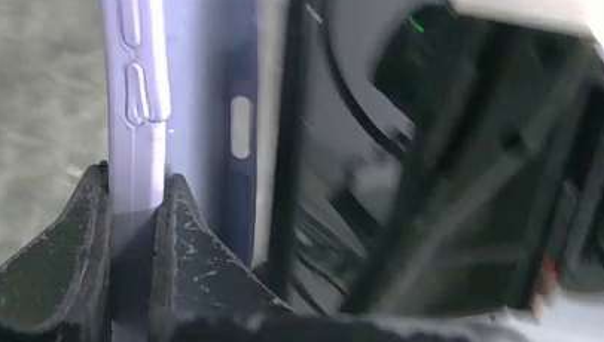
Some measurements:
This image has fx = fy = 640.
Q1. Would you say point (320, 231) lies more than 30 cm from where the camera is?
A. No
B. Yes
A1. A.

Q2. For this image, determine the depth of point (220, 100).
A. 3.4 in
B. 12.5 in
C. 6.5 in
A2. C.

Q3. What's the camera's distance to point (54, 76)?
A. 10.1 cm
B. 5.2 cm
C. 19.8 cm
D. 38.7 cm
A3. D.

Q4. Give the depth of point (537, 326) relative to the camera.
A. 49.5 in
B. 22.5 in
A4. B.

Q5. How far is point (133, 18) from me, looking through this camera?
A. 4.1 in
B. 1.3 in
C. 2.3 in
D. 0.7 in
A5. A.

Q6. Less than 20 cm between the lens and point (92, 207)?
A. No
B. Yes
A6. B.

